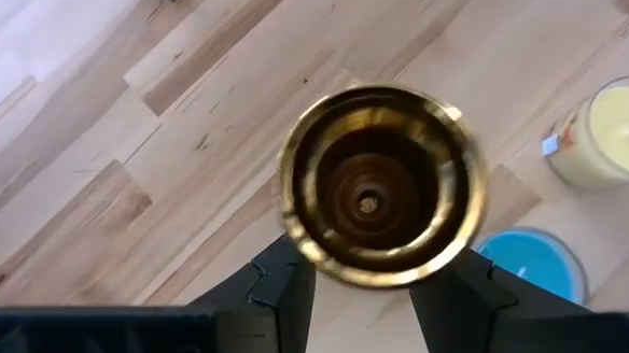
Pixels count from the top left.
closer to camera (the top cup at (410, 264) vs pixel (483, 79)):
top cup at (410, 264)
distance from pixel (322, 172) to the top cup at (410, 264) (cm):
2.3
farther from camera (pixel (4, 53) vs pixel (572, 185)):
pixel (4, 53)
